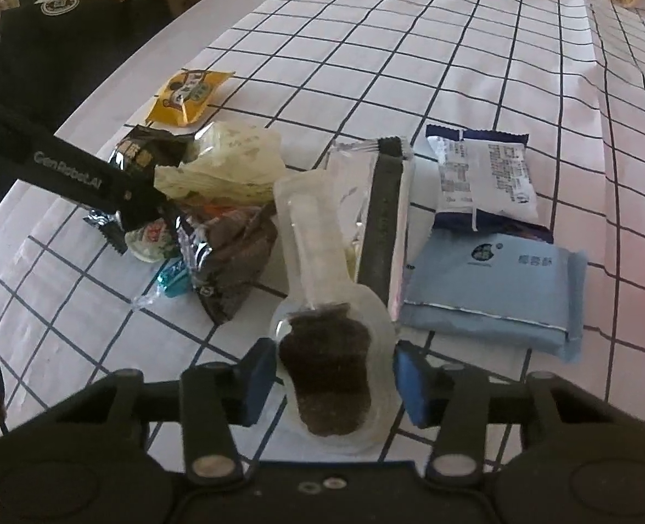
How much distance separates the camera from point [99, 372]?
roughly 18 cm

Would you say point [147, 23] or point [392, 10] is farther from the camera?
point [147, 23]

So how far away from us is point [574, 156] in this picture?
roughly 23 cm

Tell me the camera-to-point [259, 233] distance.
roughly 18 cm

